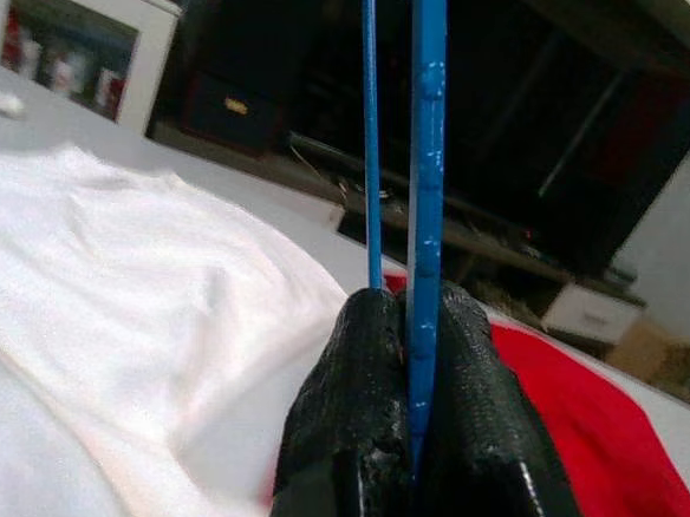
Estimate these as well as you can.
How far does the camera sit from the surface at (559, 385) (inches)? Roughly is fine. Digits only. 17
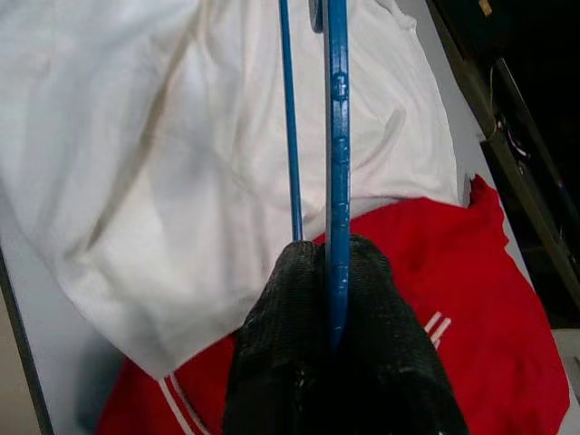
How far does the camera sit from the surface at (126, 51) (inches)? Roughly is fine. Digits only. 7
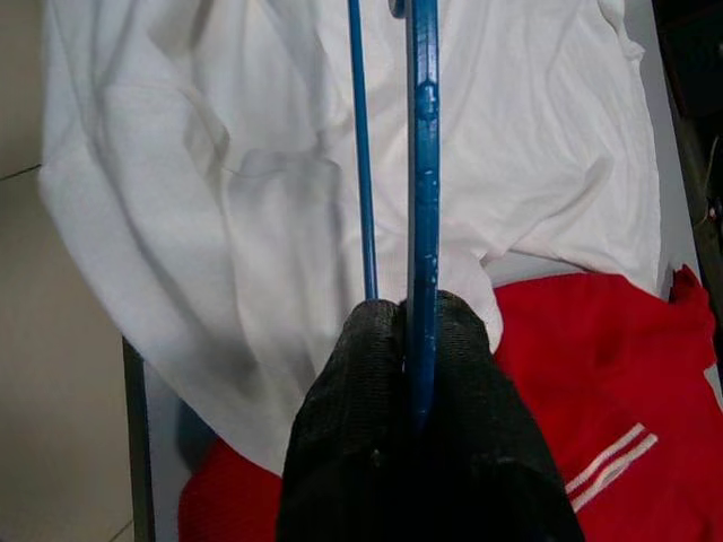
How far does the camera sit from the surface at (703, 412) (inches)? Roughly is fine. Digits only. 15
